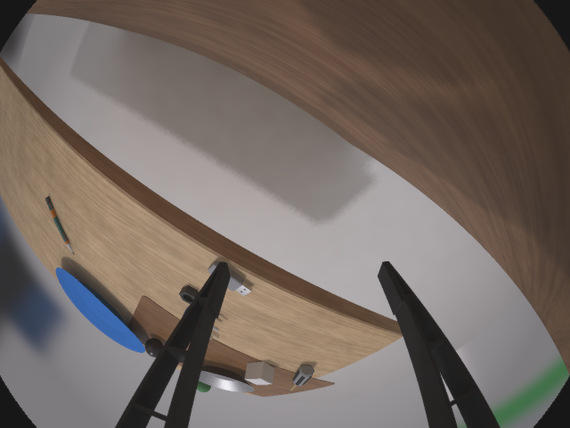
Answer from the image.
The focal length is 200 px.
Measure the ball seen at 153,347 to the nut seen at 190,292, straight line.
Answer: 22.6 cm.
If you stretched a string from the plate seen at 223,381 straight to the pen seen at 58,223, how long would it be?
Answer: 47.0 cm.
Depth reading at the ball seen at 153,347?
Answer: 26.2 cm.
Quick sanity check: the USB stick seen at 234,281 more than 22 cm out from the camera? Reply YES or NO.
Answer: NO.
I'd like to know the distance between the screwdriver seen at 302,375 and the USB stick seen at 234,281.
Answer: 22.2 cm.
